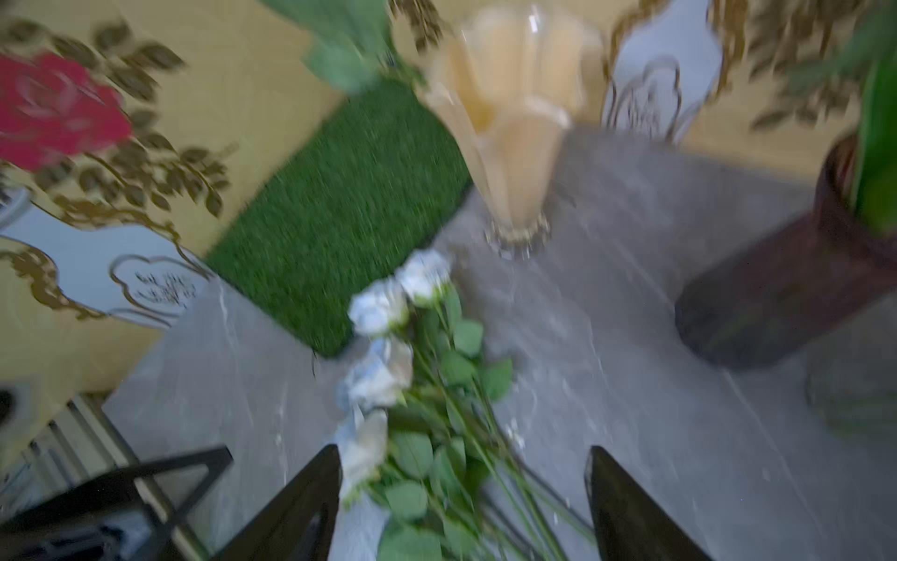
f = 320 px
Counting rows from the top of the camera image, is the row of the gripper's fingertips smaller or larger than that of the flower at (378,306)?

larger

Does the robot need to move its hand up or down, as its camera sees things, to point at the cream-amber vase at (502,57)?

up

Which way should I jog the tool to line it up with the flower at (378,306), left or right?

left

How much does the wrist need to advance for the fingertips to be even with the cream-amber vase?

around 27.9 cm

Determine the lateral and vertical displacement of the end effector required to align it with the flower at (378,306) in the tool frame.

9.3 cm to the left; 9.6 cm down

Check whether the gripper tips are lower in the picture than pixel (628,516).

no

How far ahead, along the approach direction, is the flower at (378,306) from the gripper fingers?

around 24.7 cm

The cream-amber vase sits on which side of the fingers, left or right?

right

